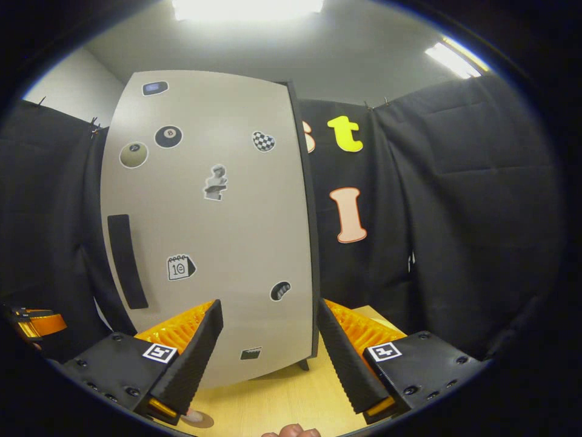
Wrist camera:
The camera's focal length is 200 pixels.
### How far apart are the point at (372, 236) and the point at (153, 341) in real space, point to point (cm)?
~108.2 cm

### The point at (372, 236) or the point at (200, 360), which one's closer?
The point at (200, 360)

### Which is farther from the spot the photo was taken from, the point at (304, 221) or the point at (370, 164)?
The point at (370, 164)

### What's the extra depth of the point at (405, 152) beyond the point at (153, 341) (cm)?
~85.5 cm

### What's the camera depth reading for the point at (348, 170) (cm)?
~100.1 cm

